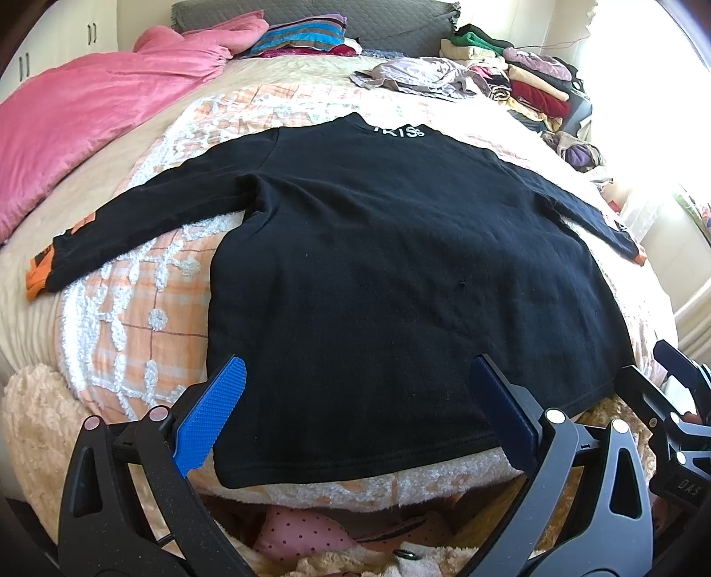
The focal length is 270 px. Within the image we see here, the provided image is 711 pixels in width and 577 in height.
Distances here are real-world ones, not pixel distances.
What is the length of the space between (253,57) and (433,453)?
1.926 meters

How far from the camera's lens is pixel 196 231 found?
0.225 m

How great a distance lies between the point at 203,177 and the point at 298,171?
0.370 ft

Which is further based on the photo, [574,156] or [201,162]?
[574,156]

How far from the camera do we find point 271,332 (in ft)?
0.561

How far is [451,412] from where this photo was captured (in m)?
0.168

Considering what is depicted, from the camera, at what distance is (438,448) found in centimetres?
16.2

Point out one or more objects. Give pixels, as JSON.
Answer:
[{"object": "pink duvet", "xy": [79, 111]}]

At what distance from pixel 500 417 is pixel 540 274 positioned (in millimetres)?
201

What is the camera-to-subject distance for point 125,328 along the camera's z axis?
0.165m

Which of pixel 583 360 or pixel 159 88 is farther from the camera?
pixel 159 88

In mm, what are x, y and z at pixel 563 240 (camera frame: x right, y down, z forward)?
(261, -53, 266)

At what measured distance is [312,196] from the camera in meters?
0.252

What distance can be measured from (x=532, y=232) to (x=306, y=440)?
0.310 metres

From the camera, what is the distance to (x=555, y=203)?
316 millimetres

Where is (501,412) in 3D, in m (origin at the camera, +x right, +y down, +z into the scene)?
(0.050, 0.044, 0.077)

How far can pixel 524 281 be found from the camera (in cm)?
21.4
